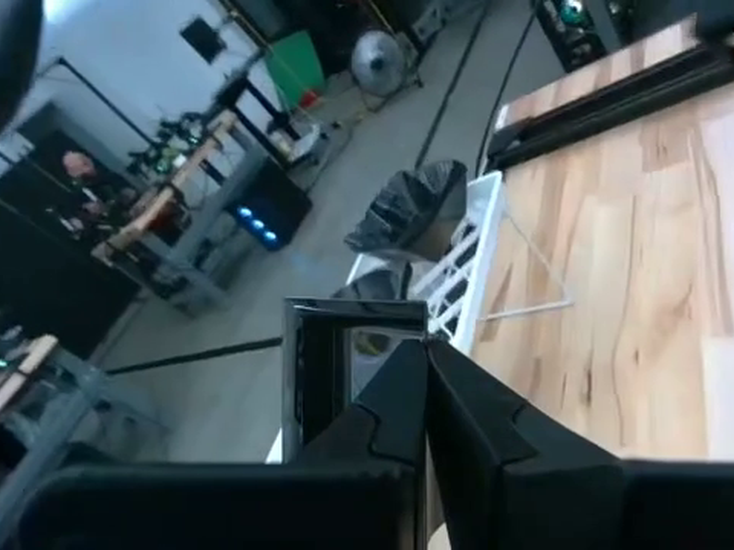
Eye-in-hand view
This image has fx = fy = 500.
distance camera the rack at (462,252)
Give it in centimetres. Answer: I'd say 36.0 centimetres.
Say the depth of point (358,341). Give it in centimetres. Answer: Looks like 11.4 centimetres.
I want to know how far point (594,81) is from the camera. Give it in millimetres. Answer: 672 millimetres.
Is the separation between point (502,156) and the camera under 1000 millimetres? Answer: Yep.
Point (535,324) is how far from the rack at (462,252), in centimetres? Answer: I'd say 15.3 centimetres.
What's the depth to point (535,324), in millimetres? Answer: Its depth is about 466 millimetres.
